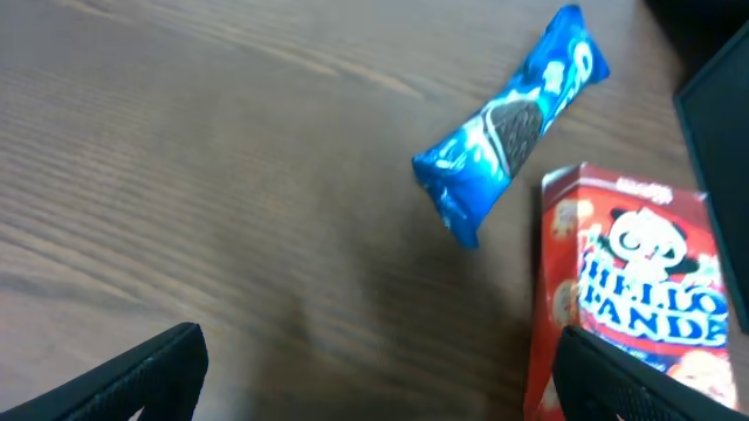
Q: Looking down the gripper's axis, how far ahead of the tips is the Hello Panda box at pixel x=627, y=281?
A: 5.3 centimetres
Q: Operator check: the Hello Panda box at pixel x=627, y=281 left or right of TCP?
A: right
